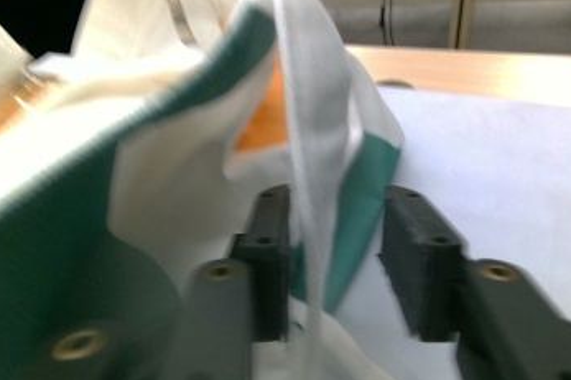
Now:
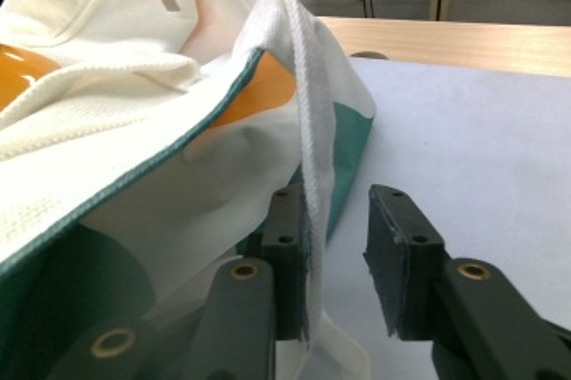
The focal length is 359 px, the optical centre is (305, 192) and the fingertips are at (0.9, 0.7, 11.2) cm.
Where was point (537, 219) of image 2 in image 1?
out of view
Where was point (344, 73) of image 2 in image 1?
[376, 104]
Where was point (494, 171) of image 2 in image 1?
[526, 203]
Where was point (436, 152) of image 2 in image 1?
[466, 182]
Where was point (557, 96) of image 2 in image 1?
out of view
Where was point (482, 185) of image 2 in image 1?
[515, 217]
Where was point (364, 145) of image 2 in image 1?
[392, 174]
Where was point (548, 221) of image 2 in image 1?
out of view
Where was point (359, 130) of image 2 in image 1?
[388, 159]
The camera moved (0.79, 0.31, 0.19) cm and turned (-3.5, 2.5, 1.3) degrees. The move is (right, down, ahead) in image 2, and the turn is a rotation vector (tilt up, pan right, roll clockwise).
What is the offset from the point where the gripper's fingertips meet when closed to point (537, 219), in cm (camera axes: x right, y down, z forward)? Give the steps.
In image 1: out of view, so can't triangulate
Depth by eye ≈ 19.5 cm
Right of the camera = (x − centre x) × depth ÷ focal length = (537 − 305) × 19.5 ÷ 359 = 12.6 cm
Down from the camera = (y − centre y) × depth ÷ focal length = (219 − 192) × 19.5 ÷ 359 = 1.5 cm
Offset = (right, down, depth) − fingertips = (12.6, 1.5, 19.5) − (0.9, 0.7, 11.2) = (11.7, 0.8, 8.3) cm
Between the fingers? no
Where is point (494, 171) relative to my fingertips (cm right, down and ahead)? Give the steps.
In image 1: (526, 203)
Lens distortion: small
With the camera's turn undone = (526, 203) rotated by (3.5, -2.5, -1.3) degrees = (505, 176)
Shift in x = 505 − 494 = 11 px
Pixels from centre = 505 − 305 = 200 px
Depth = (focal length × move right − pixels from centre × move ahead) ÷ shift = (359 × 0.79 − 200 × 0.19) ÷ 11 = (283.61 − 38) ÷ 11 = 245.61 ÷ 11 = 22.3 cm
Right of the camera = (x − centre x) × depth ÷ focal length = (494 − 305) × 22.3 ÷ 359 = 11.7 cm
Down from the camera = (y − centre y) × depth ÷ focal length = (171 − 192) × 22.3 ÷ 359 = -1.3 cm
Offset = (right, down, depth) − fingertips = (11.7, -1.3, 22.3) − (0.9, 0.7, 11.2) = (10.8, -2.0, 11.1) cm
Between the fingers? no
